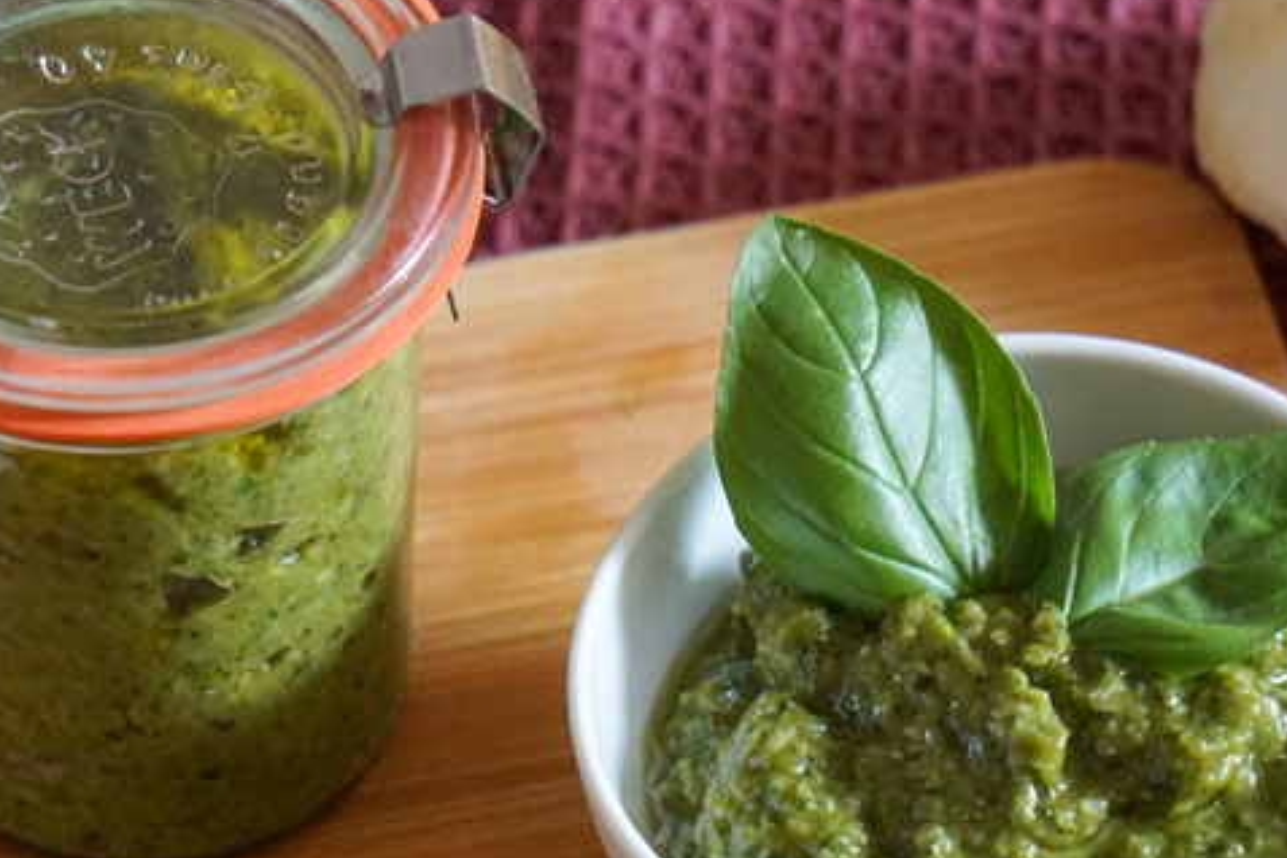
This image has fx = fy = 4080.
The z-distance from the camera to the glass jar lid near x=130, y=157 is 15.3 inches.
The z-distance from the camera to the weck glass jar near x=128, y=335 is 14.8 inches.
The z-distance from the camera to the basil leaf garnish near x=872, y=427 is 15.8 inches.
